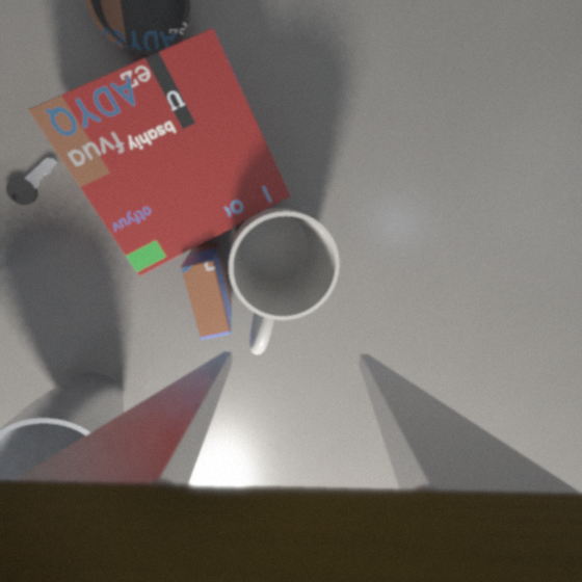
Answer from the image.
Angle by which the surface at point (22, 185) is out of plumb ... 89 deg
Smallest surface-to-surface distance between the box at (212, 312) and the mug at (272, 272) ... 0.008 meters
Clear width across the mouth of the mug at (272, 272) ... 0.066 meters
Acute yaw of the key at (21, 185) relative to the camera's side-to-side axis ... 48 deg
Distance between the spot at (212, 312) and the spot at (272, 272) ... 0.078 meters
